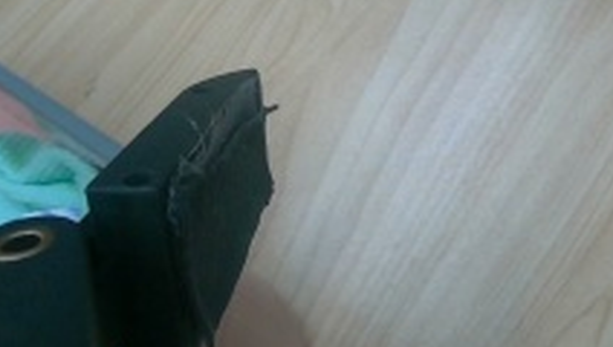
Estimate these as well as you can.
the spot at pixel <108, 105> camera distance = 29 cm
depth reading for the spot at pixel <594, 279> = 18 cm
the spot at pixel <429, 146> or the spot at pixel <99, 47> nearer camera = the spot at pixel <429, 146>
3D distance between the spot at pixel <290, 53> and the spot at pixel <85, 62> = 10 cm
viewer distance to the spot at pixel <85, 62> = 31 cm
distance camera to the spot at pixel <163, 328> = 8 cm
